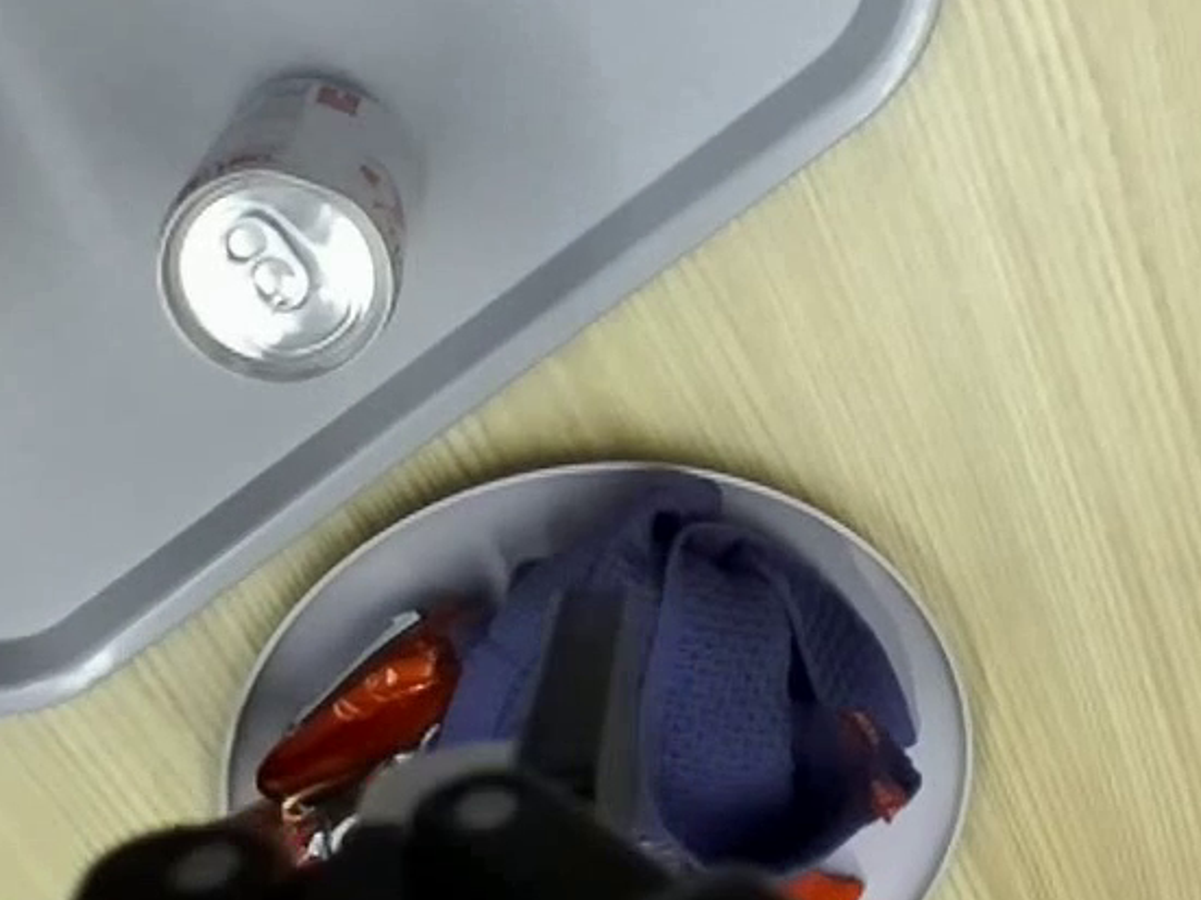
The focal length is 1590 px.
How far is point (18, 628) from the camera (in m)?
0.518
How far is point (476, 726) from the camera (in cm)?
50.0
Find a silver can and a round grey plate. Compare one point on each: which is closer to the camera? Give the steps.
Silver can: at (280, 242), depth ≈ 37.5 cm
Round grey plate: at (454, 548), depth ≈ 52.6 cm
Depths: 37.5 < 52.6
Answer: silver can
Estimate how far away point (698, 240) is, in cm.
48.7
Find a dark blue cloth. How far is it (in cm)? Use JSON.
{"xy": [774, 722], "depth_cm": 49.3}
